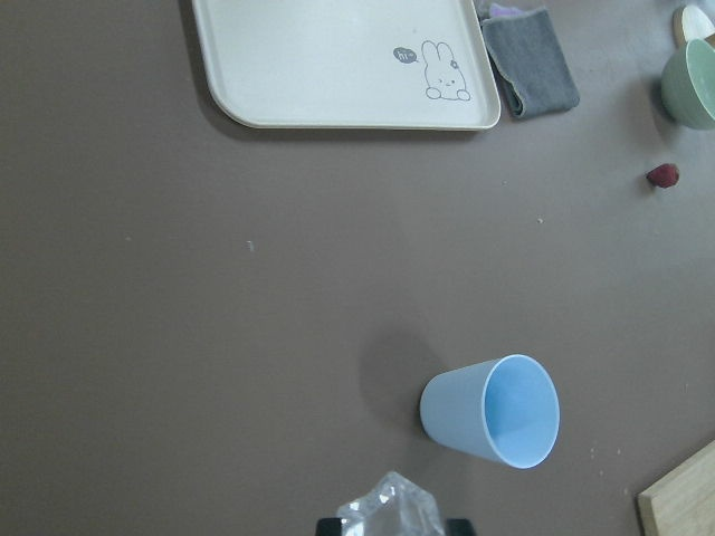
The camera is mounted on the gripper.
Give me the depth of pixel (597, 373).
54.6 cm

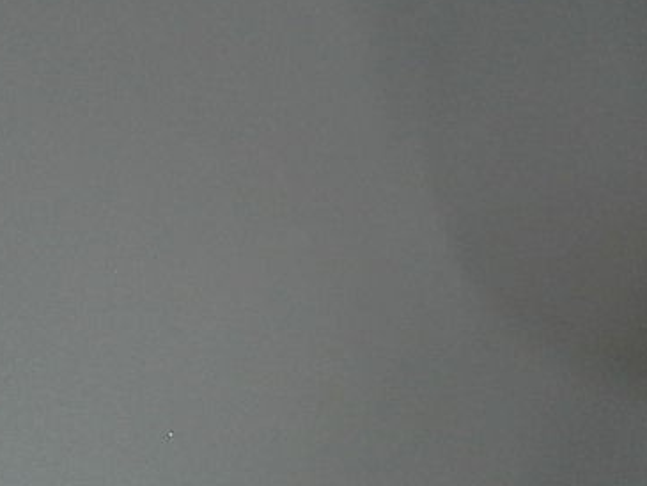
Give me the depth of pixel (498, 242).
32.8 cm

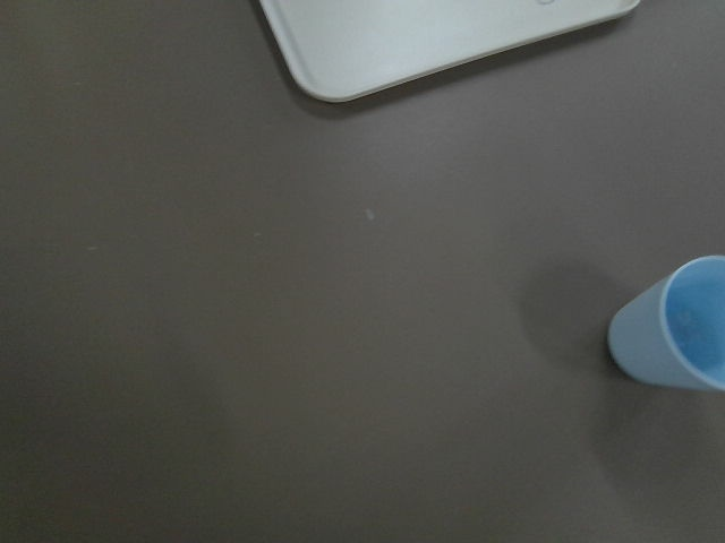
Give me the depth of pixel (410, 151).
39.3 cm

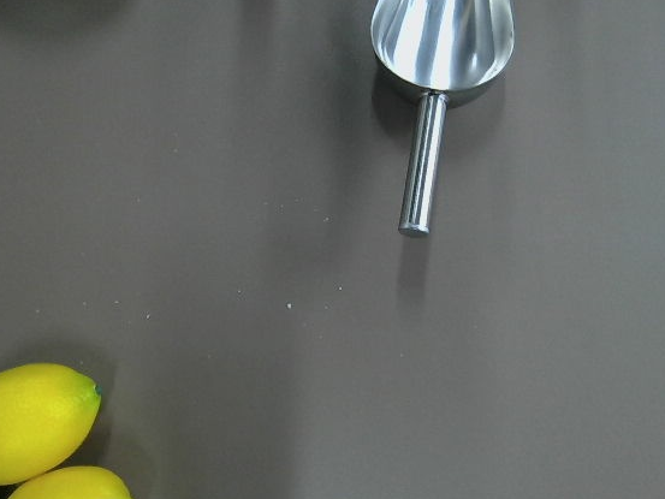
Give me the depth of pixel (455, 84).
37.9 cm

